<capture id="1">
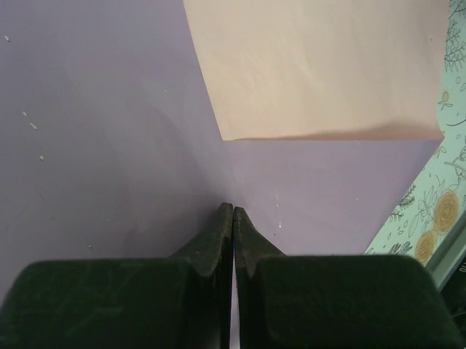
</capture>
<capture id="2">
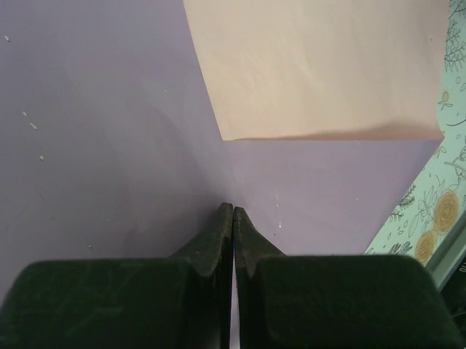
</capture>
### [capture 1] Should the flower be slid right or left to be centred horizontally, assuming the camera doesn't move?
left

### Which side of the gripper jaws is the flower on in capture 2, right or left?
right

